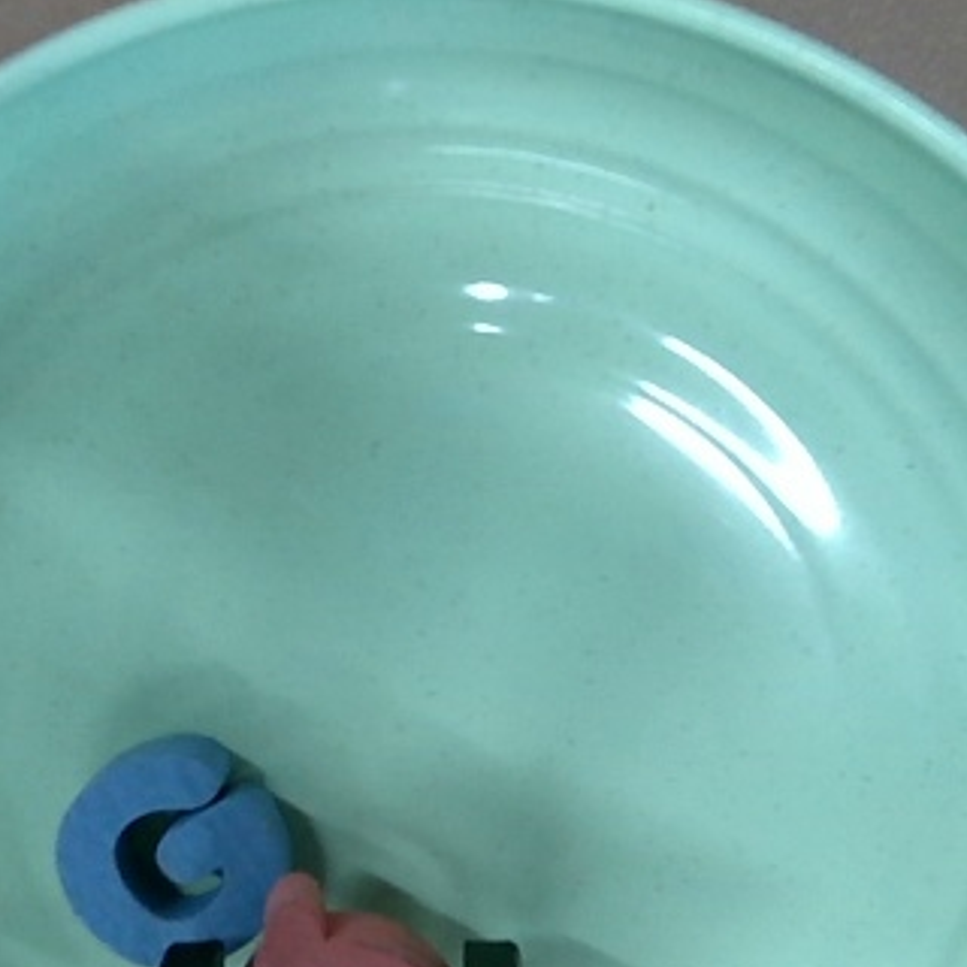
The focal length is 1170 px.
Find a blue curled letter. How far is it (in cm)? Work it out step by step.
Location: (167, 853)
Edge pixels: (100, 940), (246, 774)
Size in the image = √((246 - 100)² + (940 - 774)²) = 221 px
Real size ≈ 3.0 cm
Depth = focal length × real size / size in the image = 1170 × 3.0 / 221 = 15.9 cm
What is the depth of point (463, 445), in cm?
15.0
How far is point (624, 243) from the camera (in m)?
0.14
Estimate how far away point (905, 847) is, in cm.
15.6
